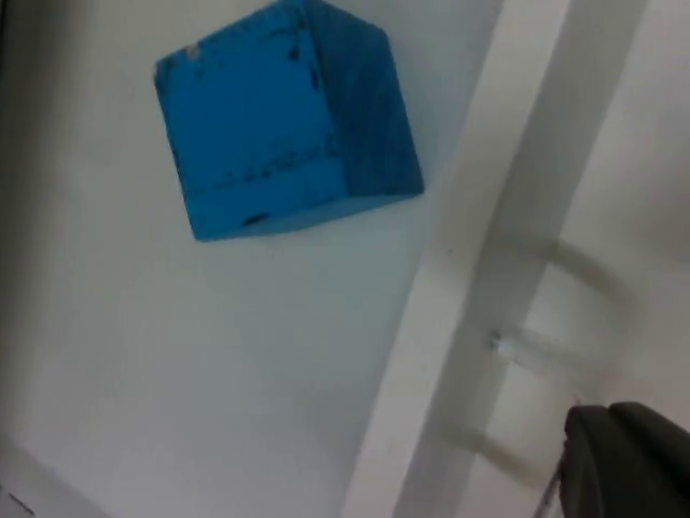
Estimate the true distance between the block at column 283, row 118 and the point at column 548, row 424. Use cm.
11.0

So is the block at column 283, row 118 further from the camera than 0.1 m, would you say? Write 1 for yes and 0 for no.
1

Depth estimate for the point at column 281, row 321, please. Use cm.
24.0

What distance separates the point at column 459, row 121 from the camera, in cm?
19.7

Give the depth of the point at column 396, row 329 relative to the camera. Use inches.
8.4

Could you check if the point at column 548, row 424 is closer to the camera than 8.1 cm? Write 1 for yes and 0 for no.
0

